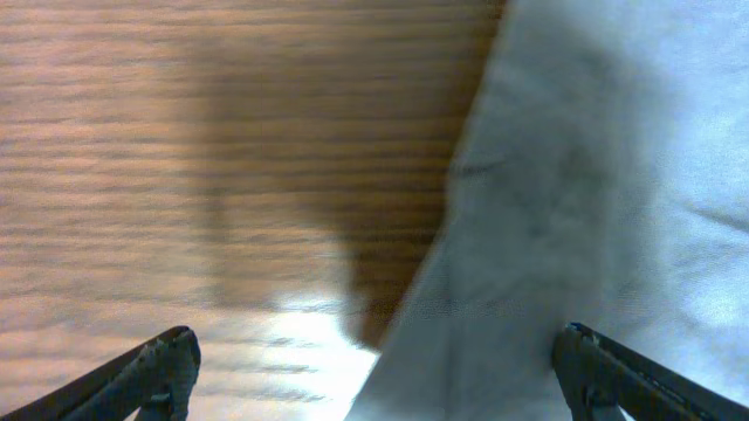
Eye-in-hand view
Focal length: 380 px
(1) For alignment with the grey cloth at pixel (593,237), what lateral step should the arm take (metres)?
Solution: 0.074 metres right
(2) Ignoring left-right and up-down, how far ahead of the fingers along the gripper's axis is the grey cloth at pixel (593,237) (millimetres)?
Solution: 40 millimetres
